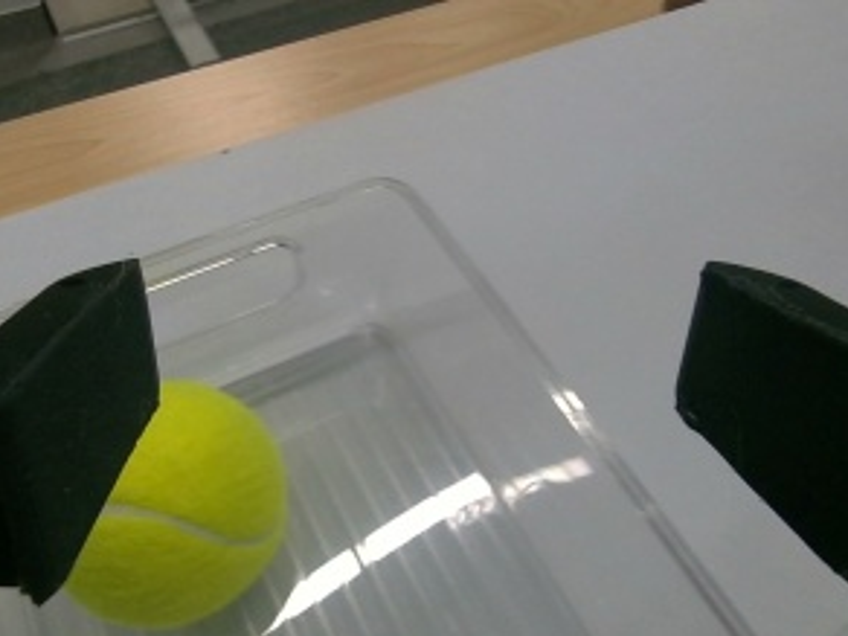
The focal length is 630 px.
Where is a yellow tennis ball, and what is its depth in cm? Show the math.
Pixel: (193, 509)
Edges: (143, 625), (249, 409)
Apparent span = sqrt((249 - 143)^2 + (625 - 409)^2) = 241 px
Physical span: about 6.0 cm
Distance from the camera = focal length * physical span / apparent span = 630 * 6.0 / 241 = 15.7 cm
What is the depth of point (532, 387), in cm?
23.6
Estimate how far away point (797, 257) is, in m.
0.28
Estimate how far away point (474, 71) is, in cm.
39.1
